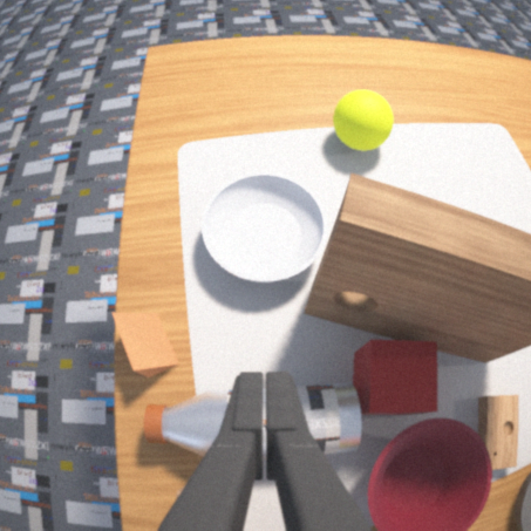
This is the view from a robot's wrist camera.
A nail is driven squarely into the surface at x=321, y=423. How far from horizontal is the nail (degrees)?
About 84°.
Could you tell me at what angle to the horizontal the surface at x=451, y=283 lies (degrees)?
About 90°.
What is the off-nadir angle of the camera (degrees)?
About 24°.
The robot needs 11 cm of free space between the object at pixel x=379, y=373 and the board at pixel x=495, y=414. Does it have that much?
No.
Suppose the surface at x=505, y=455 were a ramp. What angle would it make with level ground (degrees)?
About 0°.
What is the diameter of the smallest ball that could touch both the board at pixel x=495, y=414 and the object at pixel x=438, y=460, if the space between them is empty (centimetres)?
About 2 cm.
